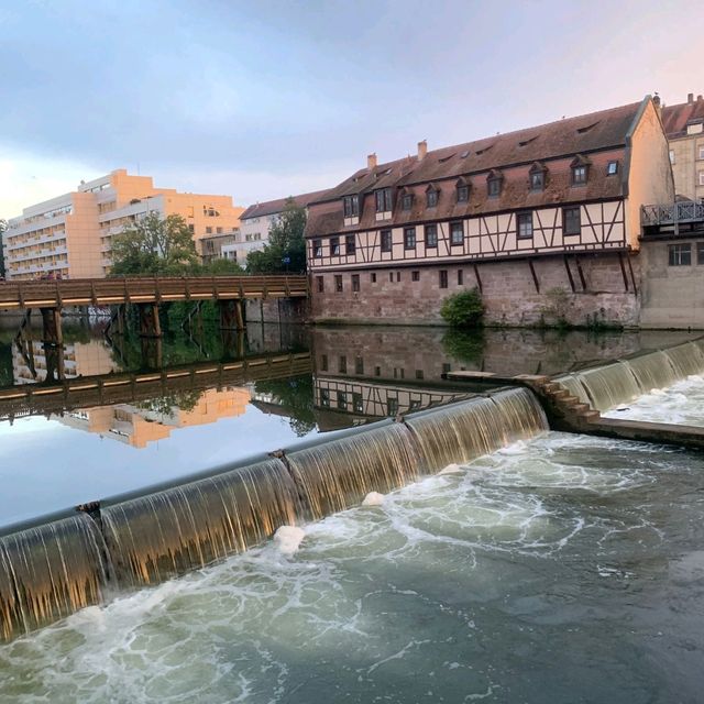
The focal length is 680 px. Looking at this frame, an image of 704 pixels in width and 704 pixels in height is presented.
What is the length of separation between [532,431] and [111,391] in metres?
13.1

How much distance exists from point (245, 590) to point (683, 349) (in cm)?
1812

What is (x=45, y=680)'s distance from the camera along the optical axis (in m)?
5.93

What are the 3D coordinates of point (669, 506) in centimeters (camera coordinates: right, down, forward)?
(442, 215, 943)

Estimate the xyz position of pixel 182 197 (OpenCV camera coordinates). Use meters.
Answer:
(-19.49, -17.73, 77.69)

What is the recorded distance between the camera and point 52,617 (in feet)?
22.4

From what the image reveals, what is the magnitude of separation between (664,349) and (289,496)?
15.4 meters

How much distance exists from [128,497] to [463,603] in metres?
4.01

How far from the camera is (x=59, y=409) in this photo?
17812 millimetres

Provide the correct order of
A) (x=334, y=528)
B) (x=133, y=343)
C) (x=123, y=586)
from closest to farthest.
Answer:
(x=123, y=586)
(x=334, y=528)
(x=133, y=343)

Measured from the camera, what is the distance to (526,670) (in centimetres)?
584

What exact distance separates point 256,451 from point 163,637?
567 cm

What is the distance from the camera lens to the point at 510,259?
3412cm

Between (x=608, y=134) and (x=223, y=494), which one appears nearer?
(x=223, y=494)

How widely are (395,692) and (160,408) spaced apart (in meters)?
12.9

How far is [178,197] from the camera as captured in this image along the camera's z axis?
254 ft

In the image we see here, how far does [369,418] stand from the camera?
14891mm

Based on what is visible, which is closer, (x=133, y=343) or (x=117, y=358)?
(x=117, y=358)

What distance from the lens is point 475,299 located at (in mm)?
36094

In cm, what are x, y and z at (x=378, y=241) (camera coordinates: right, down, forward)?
(162, -665, 4072)

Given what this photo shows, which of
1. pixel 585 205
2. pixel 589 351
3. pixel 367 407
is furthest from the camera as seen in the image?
pixel 585 205

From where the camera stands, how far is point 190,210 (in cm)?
7888
